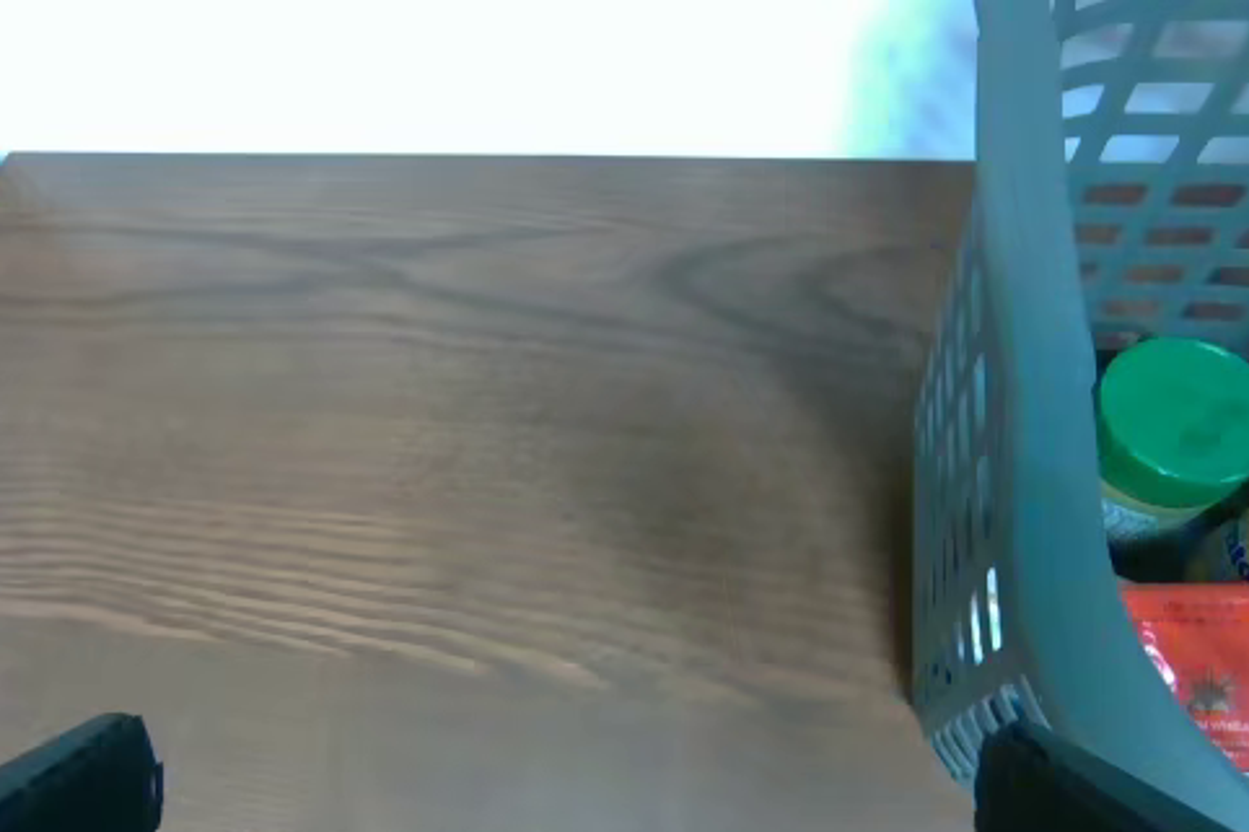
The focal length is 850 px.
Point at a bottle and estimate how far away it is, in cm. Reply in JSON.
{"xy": [1188, 403], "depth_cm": 33.0}
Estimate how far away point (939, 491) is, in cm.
34.3
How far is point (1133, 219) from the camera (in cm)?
34.5
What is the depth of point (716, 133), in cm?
54.7
